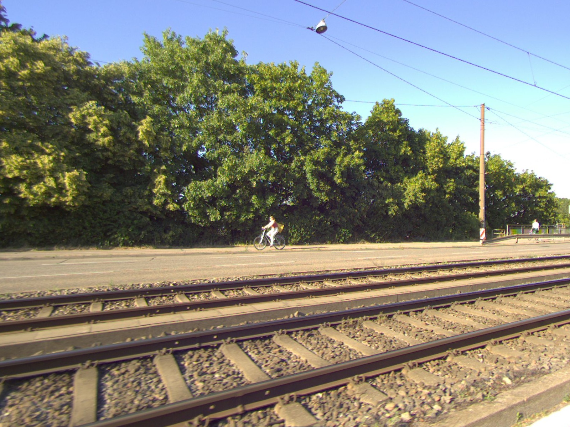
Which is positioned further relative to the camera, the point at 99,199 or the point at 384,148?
the point at 384,148

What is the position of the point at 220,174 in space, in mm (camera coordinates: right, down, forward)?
(-3610, -2093, 20120)

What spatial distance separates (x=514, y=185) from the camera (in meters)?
33.7

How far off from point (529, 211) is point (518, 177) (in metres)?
3.92

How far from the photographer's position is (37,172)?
16916 mm

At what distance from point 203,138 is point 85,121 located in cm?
589

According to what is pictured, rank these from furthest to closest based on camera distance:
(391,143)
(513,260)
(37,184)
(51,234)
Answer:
(391,143) → (51,234) → (37,184) → (513,260)

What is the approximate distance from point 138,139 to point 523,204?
39.1m

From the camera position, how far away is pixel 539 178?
3916 centimetres

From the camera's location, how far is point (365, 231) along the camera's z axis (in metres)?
24.9

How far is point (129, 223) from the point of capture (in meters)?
19.4

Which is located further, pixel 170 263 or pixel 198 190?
pixel 198 190

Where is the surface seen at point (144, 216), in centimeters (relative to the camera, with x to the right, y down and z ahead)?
(-763, 15, 1973)

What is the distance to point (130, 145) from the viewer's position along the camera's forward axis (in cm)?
1947

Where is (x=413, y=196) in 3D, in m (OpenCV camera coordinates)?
(9.28, -1.14, 24.71)

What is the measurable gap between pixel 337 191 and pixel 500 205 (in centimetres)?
2321

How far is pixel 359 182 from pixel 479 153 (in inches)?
582

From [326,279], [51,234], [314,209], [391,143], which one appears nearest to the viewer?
[326,279]

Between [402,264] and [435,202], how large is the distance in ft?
65.7

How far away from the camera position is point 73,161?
60.8 ft

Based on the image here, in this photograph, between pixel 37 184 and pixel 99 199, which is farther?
pixel 99 199

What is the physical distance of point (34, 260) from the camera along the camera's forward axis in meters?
14.6

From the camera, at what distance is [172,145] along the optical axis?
2041 cm
